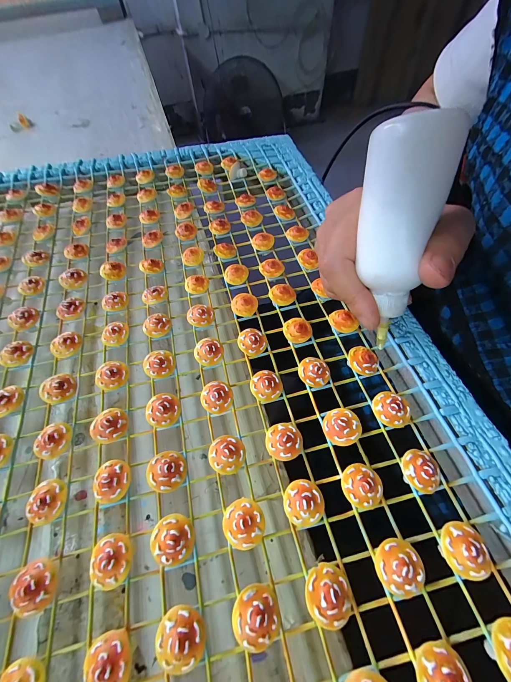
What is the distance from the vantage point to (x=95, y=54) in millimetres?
731

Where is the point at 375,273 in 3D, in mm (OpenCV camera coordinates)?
(58, -33, 127)

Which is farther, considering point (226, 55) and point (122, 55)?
point (226, 55)

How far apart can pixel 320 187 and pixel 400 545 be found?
289 mm

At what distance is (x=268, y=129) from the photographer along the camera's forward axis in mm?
2024

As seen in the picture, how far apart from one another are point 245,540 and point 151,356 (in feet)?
0.382

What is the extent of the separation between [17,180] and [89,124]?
273 mm

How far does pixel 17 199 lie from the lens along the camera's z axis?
10.42 inches

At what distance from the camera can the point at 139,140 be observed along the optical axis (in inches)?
16.38

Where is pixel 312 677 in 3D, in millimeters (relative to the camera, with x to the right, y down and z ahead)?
(26, 152, 120)

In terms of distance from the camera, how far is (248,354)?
17.7cm

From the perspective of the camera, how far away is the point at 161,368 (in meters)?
0.171

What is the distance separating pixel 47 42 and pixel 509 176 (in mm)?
1243

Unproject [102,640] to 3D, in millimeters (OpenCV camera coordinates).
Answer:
(-62, 122, 108)

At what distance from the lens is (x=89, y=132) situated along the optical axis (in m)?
0.441

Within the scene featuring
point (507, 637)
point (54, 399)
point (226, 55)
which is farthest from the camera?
point (226, 55)

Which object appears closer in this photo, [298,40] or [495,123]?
[495,123]

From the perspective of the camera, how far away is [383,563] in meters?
0.115

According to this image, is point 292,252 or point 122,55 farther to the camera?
point 122,55

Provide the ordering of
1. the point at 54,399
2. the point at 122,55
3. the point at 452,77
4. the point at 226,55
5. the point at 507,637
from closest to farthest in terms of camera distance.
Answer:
1. the point at 507,637
2. the point at 54,399
3. the point at 452,77
4. the point at 122,55
5. the point at 226,55

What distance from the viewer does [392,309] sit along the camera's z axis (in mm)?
140

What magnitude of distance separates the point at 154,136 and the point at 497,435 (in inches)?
21.81

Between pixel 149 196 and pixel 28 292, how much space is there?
0.466 feet
